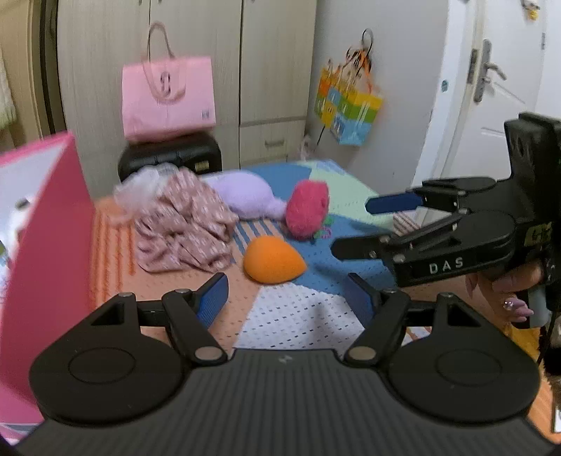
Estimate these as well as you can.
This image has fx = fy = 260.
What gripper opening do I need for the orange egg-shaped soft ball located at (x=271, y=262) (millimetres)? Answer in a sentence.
The orange egg-shaped soft ball located at (x=271, y=262) is approximately 49 millimetres in width.
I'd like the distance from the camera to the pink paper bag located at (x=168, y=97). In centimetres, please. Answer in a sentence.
The distance between the lens and the pink paper bag located at (x=168, y=97) is 73.0 centimetres.
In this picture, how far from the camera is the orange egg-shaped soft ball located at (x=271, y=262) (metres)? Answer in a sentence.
The orange egg-shaped soft ball located at (x=271, y=262) is at a depth of 0.213 metres.
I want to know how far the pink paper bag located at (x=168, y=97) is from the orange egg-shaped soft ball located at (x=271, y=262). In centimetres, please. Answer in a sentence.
A string stretched from the pink paper bag located at (x=168, y=97) to the orange egg-shaped soft ball located at (x=271, y=262) would measure 76.3 centimetres.
